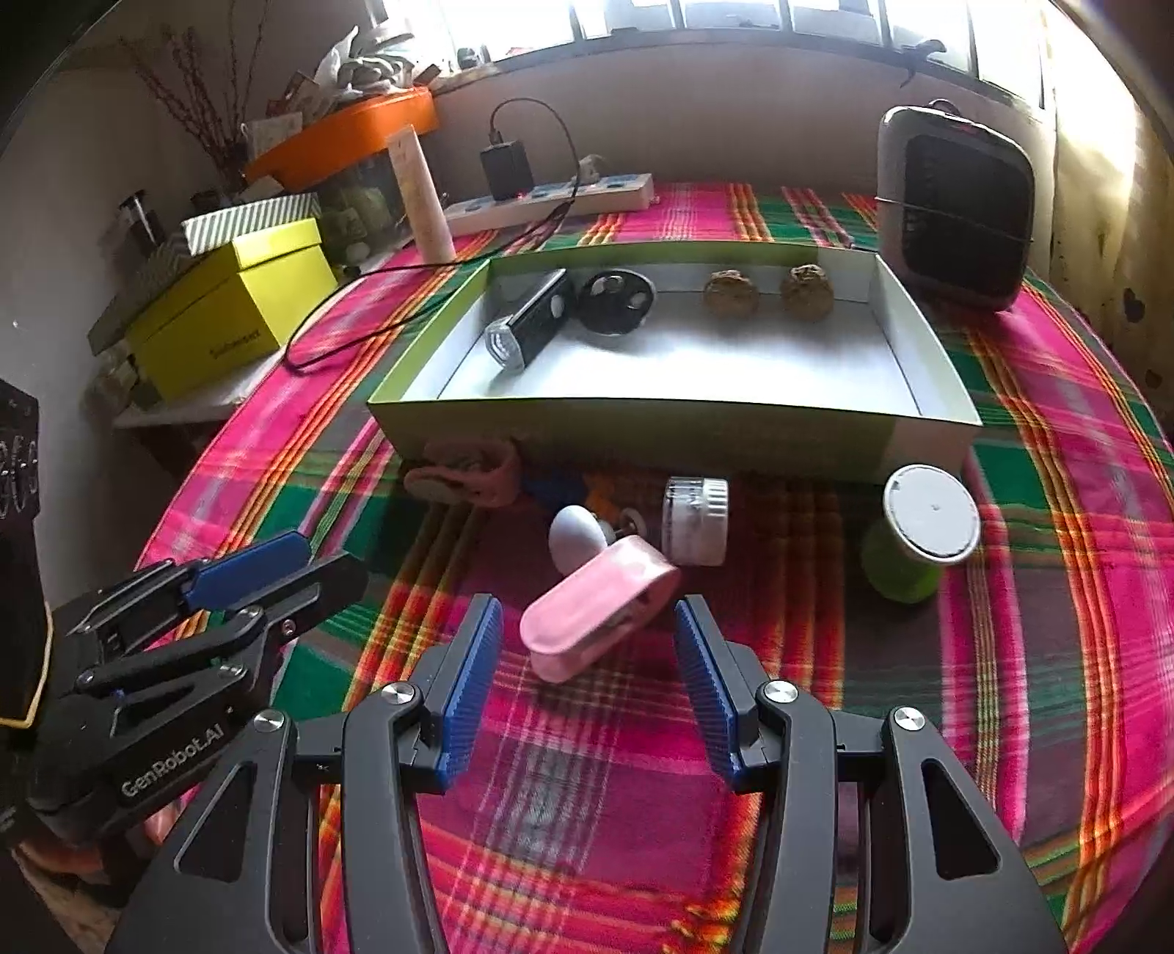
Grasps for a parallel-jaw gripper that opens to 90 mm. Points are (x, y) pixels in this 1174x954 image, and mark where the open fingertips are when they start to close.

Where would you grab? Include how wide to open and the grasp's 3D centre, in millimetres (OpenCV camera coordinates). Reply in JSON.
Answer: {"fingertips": [[522, 575], [746, 608]], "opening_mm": 71, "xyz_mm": [14, 30, 134]}

